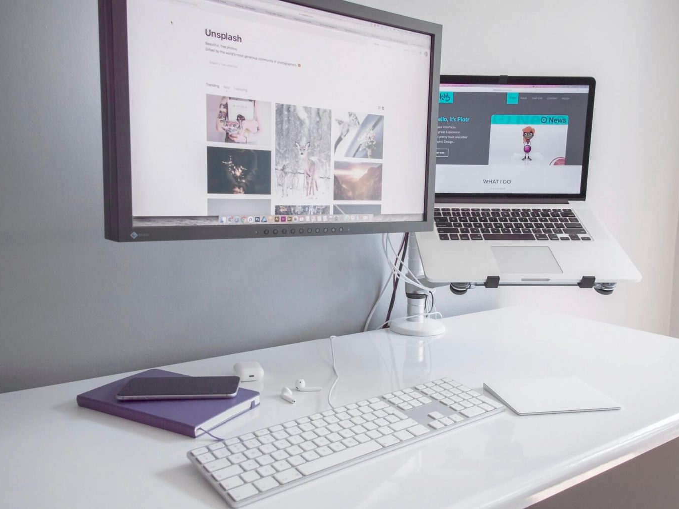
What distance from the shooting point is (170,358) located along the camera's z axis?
0.88 metres

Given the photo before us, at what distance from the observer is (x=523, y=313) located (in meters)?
1.20

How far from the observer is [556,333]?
102 cm

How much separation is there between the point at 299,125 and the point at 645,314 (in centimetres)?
141

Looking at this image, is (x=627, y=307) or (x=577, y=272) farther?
(x=627, y=307)

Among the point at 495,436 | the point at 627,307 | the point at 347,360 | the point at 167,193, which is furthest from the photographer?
the point at 627,307

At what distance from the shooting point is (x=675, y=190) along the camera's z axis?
5.33 ft

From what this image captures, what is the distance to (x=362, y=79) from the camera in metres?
0.81

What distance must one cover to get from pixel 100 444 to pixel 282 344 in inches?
18.8

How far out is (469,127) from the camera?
3.58 feet

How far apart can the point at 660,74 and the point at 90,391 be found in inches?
66.5

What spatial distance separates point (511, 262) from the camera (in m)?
0.98

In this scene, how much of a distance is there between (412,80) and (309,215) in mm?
289

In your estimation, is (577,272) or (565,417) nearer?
(565,417)

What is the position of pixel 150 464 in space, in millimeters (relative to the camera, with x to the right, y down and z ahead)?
(-183, 205, 517)

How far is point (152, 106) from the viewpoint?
2.14 ft

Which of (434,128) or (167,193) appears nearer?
(167,193)

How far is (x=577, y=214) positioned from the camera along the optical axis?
112 centimetres

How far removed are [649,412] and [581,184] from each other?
0.64m

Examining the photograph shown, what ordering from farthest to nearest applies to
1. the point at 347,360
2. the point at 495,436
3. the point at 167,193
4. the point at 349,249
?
the point at 349,249 → the point at 347,360 → the point at 167,193 → the point at 495,436

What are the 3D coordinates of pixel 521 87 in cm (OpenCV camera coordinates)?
(38, -35, 109)

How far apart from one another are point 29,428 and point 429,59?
30.3 inches

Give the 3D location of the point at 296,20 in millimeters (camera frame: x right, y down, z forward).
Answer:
(-60, -330, 744)
